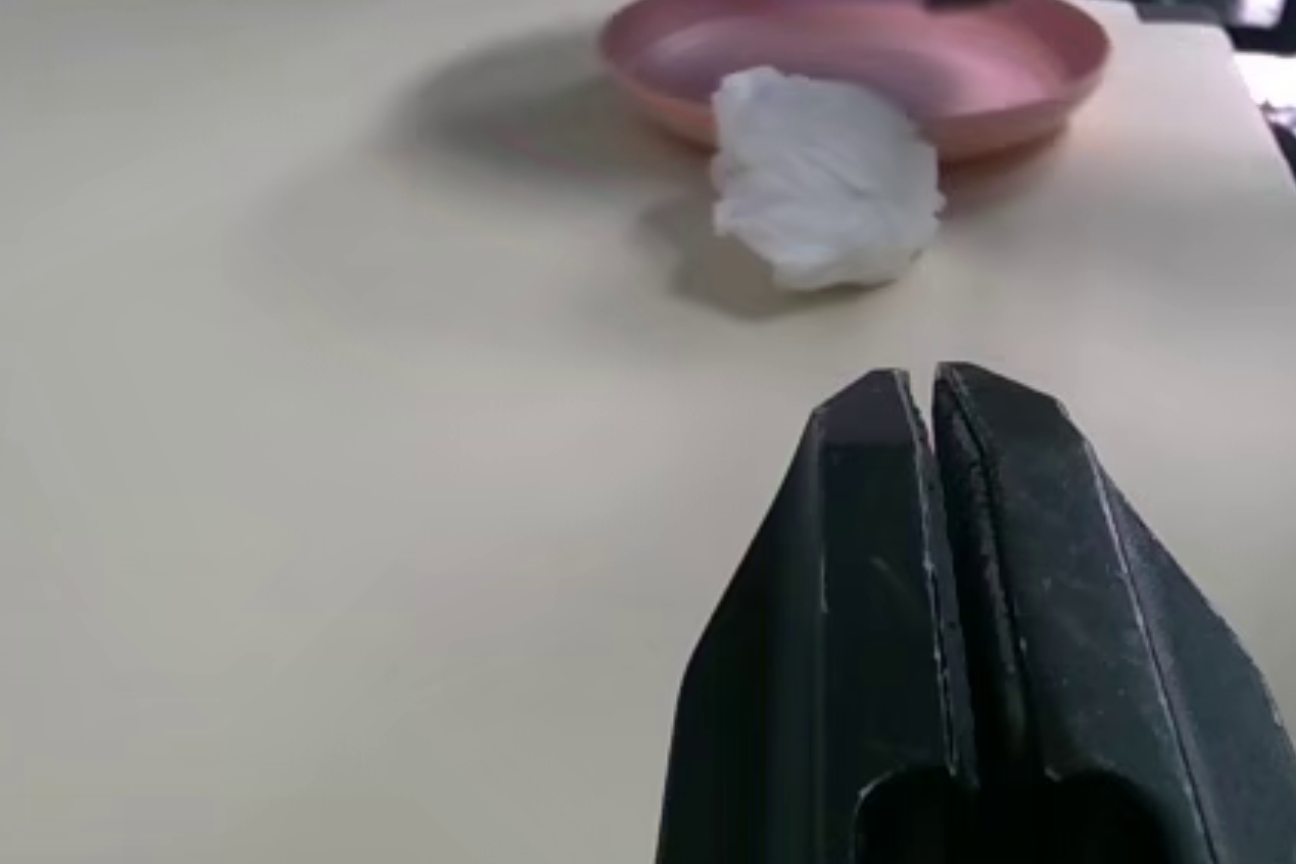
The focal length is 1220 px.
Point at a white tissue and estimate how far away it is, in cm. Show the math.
Position in the image: (825, 173)
Endpoints: (715, 179), (936, 179)
Apparent size = 936 - 715 = 221 px
Real size ≈ 5.9 cm
Depth = focal length · real size / apparent size = 1220 · 5.9 / 221 = 32.6 cm
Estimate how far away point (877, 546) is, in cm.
7.0
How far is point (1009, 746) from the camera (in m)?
0.06
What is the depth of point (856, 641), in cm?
6.3
